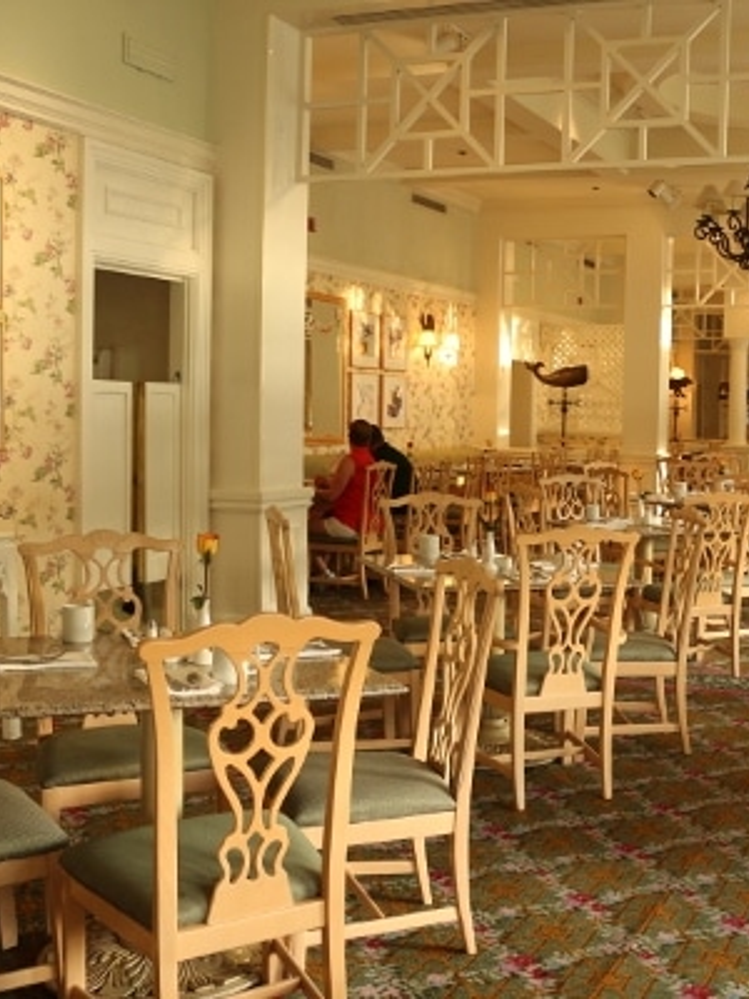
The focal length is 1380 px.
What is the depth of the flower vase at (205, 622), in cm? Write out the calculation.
Edges: (205, 598), (207, 668)
True size ≈ 20.5 cm
Size in pixels = sqrt((207 - 205)^2 + (668 - 598)^2) = 70 px
Distance from the camera = focal length * true size / size in pixels = 1380 * 20.5 / 70 = 404.1 cm
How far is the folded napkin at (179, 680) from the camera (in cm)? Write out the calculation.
Edges: (134, 673), (223, 684)
True size ≈ 22.1 cm
Size in pixels = sqrt((223 - 134)^2 + (684 - 673)^2) = 90 px
Distance from the camera = focal length * true size / size in pixels = 1380 * 22.1 / 90 = 338.9 cm
